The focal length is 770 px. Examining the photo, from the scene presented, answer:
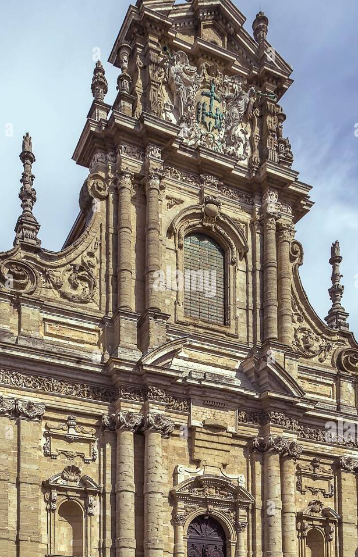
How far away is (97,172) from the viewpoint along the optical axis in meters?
29.6

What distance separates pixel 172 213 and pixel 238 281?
381cm

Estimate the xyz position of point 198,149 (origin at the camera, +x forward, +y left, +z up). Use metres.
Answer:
(30.94, -0.79, 5.11)

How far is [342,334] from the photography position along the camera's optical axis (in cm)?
3270

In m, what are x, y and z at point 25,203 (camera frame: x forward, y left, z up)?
(27.46, 5.42, 2.63)

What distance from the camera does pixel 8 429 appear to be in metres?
23.7

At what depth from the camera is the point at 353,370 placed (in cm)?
3232

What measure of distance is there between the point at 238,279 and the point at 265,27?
12.5 meters

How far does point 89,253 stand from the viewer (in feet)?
92.8

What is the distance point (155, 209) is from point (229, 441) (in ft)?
29.4

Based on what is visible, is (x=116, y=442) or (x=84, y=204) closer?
(x=116, y=442)

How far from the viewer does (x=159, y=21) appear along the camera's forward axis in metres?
31.9

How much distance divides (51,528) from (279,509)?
27.9 ft

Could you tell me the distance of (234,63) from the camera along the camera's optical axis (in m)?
33.8

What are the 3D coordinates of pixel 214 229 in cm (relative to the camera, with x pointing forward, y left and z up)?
(3086, -141, 195)

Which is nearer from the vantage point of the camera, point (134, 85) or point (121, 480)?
point (121, 480)

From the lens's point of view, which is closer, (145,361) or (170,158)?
(145,361)

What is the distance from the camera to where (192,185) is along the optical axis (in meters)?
31.0

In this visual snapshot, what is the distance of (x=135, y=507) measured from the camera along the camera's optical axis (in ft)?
82.6

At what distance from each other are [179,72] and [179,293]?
9.60 metres

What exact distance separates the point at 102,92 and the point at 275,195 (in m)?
8.19
